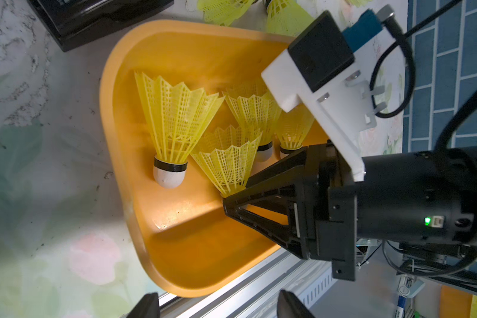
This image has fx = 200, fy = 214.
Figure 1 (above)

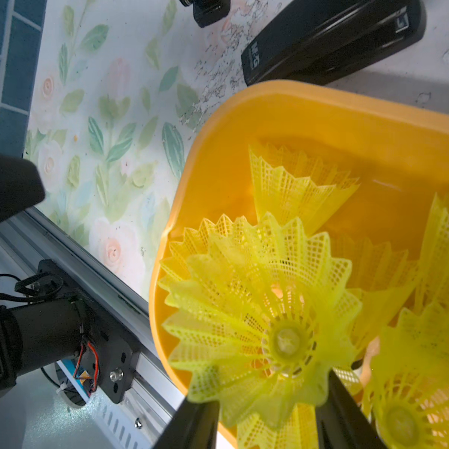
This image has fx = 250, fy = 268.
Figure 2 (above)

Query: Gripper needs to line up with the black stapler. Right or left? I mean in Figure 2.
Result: Right
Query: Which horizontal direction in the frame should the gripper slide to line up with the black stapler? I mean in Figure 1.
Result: Left
